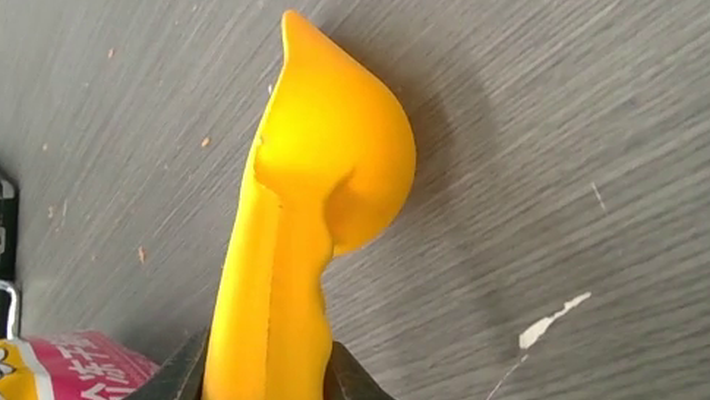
how far forward must the claw go to be level with the yellow scoop
47 mm
Looking at this frame, should the TCP go left to align with the yellow scoop? True or false?
false
